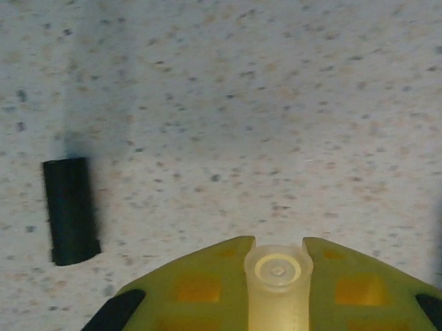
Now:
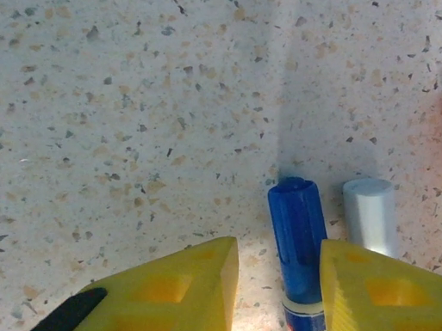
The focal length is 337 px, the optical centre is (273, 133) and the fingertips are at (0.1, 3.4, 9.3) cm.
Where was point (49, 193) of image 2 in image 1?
[318, 183]
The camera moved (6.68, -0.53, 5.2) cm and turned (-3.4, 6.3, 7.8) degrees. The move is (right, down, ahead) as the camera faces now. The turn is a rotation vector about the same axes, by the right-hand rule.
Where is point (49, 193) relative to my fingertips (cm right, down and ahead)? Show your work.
In image 1: (318, 183)
Lens distortion: small
Corrected for the turn = (318, 183) rotated by (3.4, -6.3, -7.8) degrees = (286, 158)
Parallax in x = 286 - 49 = 237 px
Pixels from centre = 286 - 273 = 13 px
Depth = (focal length * move right - pixels from centre * move ahead) / parallax = (337 * 6.68 - 13 * 5.2) / 237 = (2251.16 - 67.6) / 237 = 2183.56 / 237 = 9.2 cm
Right of the camera = (x - centre x) * depth / focal length = (49 - 273) * 9.2 / 337 = -6.1 cm
Down from the camera = (y - centre y) * depth / focal length = (193 - 133) * 9.2 / 337 = 1.6 cm
From the fingertips = (right, down, depth) - fingertips = (-6.1, 1.6, 9.2) - (0.1, 3.4, 9.3) = (-6.2, -1.8, -0.1) cm
Between the fingers? no
